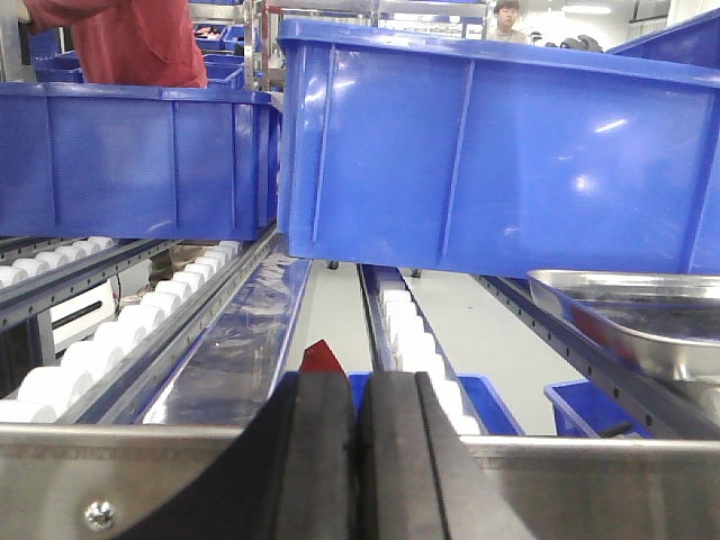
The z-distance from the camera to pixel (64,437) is 0.166 metres.
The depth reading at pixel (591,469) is 0.170 metres.
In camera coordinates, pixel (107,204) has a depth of 0.646 metres.
